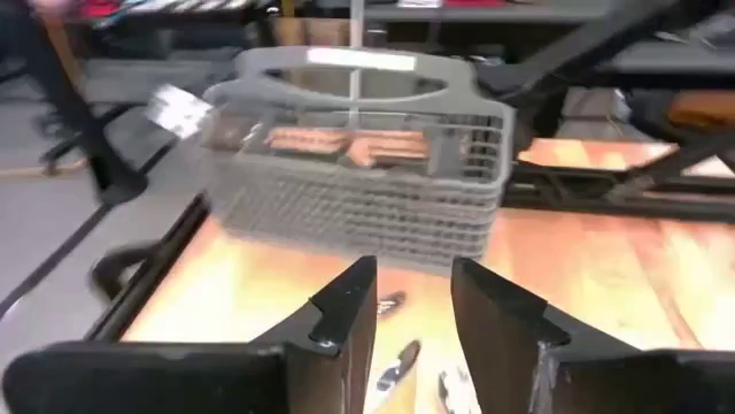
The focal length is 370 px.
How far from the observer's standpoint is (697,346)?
0.330 m

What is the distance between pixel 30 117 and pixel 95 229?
5.176 ft

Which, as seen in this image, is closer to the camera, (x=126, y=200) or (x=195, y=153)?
(x=195, y=153)

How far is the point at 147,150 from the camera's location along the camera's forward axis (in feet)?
7.252

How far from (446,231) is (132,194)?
1.975 meters

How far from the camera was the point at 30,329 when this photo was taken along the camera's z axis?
4.407ft

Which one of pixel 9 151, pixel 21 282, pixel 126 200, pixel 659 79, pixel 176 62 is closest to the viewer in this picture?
pixel 659 79

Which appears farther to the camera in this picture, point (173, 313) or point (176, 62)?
point (176, 62)

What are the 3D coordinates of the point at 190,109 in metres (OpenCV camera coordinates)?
(-0.182, -0.102, 0.372)

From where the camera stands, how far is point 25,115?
102.18 inches

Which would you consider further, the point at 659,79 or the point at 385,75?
the point at 659,79

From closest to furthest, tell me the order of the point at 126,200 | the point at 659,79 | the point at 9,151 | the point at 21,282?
the point at 659,79 → the point at 21,282 → the point at 126,200 → the point at 9,151

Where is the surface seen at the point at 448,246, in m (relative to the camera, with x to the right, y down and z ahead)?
(0.082, 0.038, 0.394)

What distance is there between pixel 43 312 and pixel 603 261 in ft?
5.993

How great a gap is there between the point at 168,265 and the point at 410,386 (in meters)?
0.299

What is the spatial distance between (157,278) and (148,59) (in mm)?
3639

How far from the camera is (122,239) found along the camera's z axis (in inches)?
65.75

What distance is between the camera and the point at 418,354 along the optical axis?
336 mm

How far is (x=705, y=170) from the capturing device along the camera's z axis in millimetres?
513

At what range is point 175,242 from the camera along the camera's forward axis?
433mm

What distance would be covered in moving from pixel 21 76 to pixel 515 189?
13.766 ft

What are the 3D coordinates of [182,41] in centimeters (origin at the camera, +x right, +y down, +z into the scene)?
(-140.3, -125.2, 273.8)

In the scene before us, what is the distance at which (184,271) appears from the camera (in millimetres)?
420
